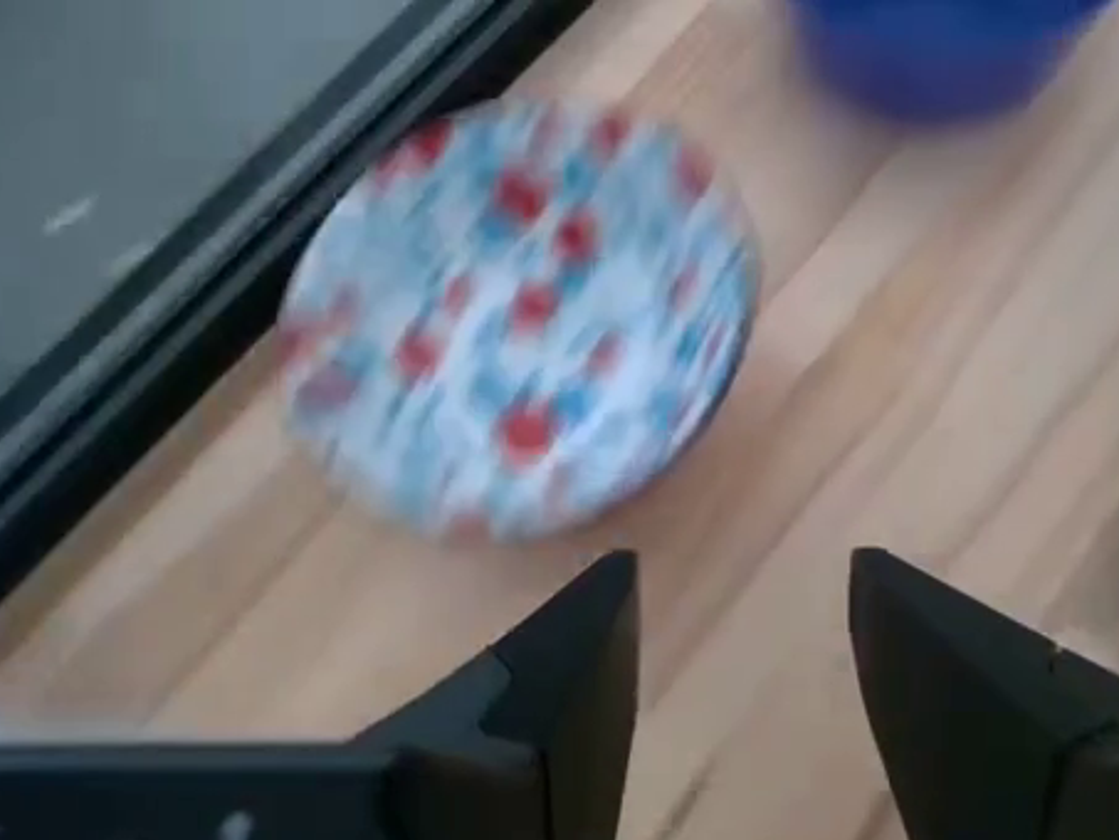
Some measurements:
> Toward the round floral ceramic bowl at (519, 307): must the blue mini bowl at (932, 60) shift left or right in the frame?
left
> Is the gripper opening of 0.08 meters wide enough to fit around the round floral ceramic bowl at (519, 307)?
no
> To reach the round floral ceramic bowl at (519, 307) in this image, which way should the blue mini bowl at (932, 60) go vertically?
down
